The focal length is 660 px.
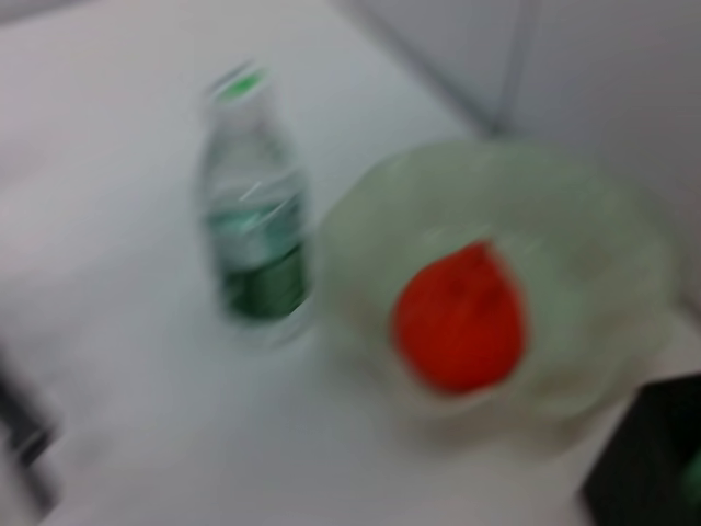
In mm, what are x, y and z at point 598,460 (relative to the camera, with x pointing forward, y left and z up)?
(327, -117, -96)

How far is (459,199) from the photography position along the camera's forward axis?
47.3 centimetres

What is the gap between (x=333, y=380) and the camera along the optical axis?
0.41 metres

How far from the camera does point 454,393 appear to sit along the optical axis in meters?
0.37

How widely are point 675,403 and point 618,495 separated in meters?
0.05

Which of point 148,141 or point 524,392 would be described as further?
point 148,141

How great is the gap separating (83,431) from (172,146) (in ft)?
0.84

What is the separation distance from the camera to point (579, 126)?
18.88 inches

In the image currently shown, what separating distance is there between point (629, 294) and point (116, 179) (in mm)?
390

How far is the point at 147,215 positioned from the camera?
0.51m

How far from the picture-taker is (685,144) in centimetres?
40.7

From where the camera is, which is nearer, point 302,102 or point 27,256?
point 27,256

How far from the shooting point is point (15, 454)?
0.30 metres

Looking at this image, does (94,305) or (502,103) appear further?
(502,103)

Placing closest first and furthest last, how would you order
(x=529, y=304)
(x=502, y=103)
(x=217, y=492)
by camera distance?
1. (x=217, y=492)
2. (x=529, y=304)
3. (x=502, y=103)

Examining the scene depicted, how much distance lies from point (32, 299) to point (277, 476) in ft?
0.71

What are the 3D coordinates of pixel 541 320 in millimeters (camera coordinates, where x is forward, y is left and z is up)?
(437, -121, -37)

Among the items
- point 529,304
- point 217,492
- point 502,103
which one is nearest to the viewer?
point 217,492

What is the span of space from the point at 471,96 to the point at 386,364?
29.5 cm

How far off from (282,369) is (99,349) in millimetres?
120

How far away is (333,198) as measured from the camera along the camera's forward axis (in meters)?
0.52

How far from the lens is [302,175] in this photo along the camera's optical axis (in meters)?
0.54

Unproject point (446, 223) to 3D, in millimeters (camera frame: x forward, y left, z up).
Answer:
(475, -63, 30)
